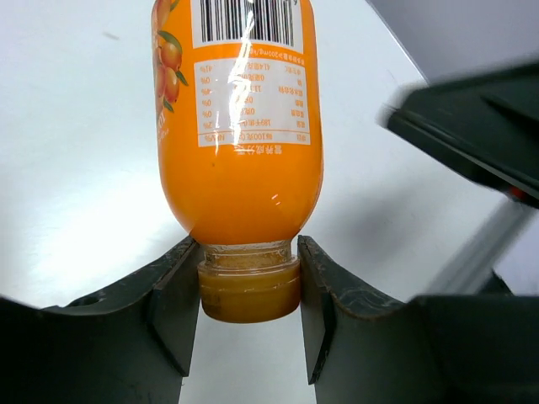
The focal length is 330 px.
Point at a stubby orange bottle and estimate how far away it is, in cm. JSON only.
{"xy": [237, 75], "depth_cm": 10.1}
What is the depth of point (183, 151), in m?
0.106
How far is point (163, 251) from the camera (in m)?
0.348
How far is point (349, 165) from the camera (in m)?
0.447
